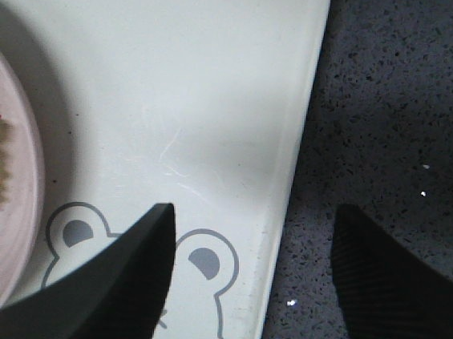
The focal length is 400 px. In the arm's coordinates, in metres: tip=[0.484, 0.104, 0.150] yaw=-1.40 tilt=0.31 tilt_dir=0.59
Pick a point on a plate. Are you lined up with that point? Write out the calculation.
Plate: at (22, 188)
Where the gripper would land: (272, 178)
Error right in the picture ≈ -0.130 m
Error up in the picture ≈ -0.010 m
Picture right, in the arm's axes = (cos(yaw), sin(yaw)) = (cos(-1.40), sin(-1.40)) = (0.170, -0.985)
Picture up, in the arm's axes = (-sin(yaw), cos(yaw)) = (0.985, 0.170)
Move = error right * picture right + error up * picture up = -0.130 * (0.170, -0.985) + (-0.010) * (0.985, 0.170) = (-0.032, 0.126) m
Target = tip + move = (0.484, 0.104) + (-0.032, 0.126) = (0.452, 0.230) m
Length of the move = sqrt((-0.032)^2 + 0.126^2) = 0.130 m
Lined up (within 0.02 m)? 0.130 >= 0.02, so no
